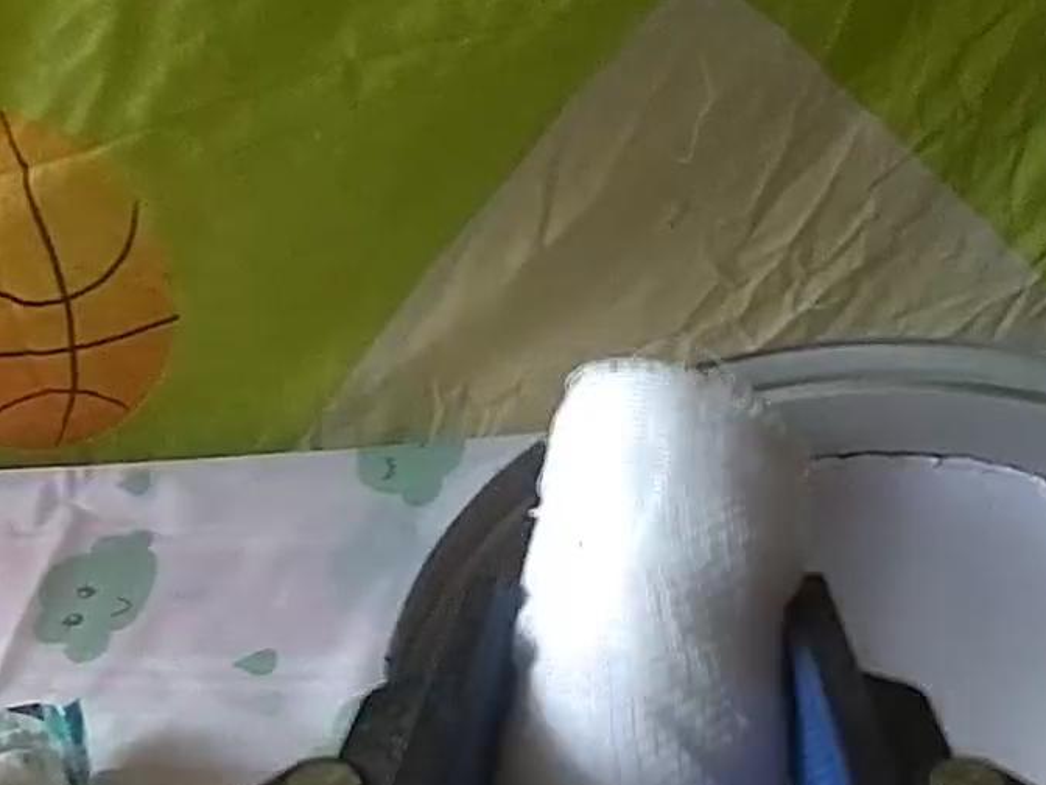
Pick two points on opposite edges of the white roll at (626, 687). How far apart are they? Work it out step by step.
True size ≈ 2.9 cm
Edges: (521, 672), (785, 711)
Size in pixels = √((785 − 521)² + (711 − 672)²) = 267 px
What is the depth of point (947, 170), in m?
0.354
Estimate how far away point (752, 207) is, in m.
0.348
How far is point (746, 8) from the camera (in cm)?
30.1
